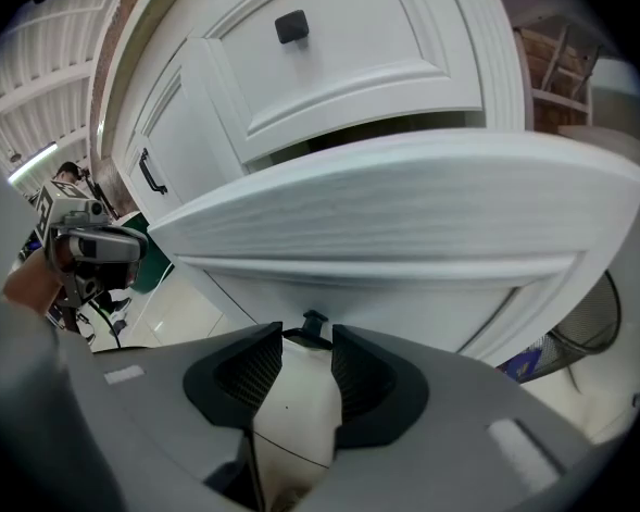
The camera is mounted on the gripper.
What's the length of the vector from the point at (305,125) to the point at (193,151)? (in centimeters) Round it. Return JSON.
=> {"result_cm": 21}
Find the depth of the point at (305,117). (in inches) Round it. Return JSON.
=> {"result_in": 6}
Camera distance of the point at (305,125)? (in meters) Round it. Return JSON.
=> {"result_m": 0.15}
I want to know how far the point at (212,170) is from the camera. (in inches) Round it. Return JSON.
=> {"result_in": 9}
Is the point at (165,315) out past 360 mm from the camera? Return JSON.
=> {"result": true}
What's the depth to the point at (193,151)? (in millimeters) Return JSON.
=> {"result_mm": 203}
